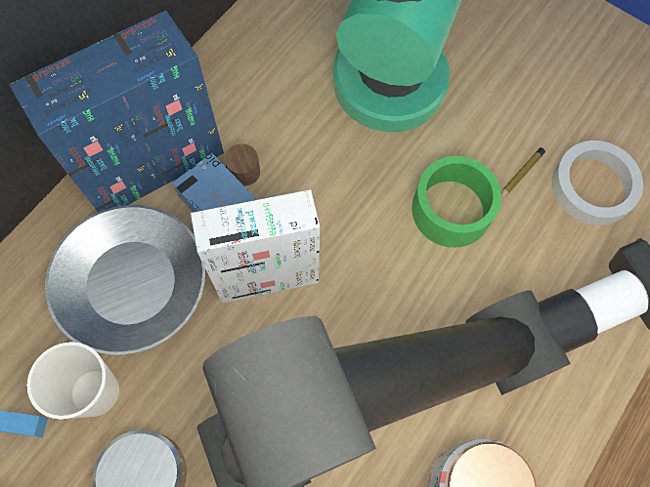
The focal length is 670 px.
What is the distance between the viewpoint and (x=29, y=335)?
732 millimetres

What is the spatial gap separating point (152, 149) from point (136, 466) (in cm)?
32.2

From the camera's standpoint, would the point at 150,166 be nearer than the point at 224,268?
No

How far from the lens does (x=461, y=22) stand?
0.885 meters

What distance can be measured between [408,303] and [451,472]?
0.688ft

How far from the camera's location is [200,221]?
1.952ft

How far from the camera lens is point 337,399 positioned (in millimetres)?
341

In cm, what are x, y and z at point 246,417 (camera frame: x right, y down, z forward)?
(-3.9, 8.6, 33.4)

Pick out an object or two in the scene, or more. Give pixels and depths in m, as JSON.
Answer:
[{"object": "cup", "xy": [71, 383], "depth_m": 0.704}, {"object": "box", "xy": [124, 112], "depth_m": 0.639}, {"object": "block", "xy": [19, 424], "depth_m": 0.677}, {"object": "pencil", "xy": [523, 172], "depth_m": 0.800}]

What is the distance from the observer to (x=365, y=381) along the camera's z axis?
380 mm

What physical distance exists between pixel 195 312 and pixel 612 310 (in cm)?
43.2

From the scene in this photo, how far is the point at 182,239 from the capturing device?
2.471ft

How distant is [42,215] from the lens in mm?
780

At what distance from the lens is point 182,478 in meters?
0.658

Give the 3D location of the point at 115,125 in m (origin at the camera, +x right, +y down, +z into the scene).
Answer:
(-0.200, -0.113, 0.648)

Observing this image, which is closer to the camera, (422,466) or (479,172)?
(422,466)

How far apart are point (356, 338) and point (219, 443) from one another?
247 millimetres

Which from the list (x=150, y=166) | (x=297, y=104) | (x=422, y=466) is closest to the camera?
(x=422, y=466)
